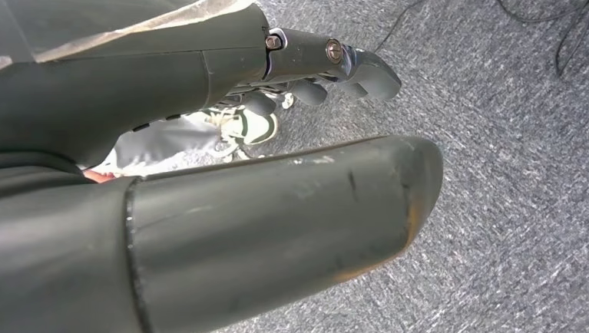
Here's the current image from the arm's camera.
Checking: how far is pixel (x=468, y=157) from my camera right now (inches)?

24.9 inches

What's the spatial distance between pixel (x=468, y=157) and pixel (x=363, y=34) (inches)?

19.4 inches

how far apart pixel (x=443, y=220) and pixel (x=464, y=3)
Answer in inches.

19.5 inches

